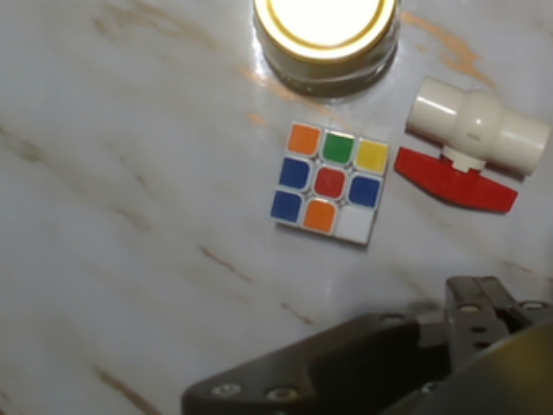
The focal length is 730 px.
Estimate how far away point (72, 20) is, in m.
0.444
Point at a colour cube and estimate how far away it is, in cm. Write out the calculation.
Pixel: (332, 168)
Edge pixels: (318, 233), (343, 132)
Size in pixels = √((343 − 318)² + (233 − 132)²) = 104 px
True size ≈ 5.5 cm
Depth = focal length × true size / size in pixels = 730 × 5.5 / 104 = 38.6 cm
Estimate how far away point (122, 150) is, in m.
0.441
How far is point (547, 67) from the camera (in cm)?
44.4
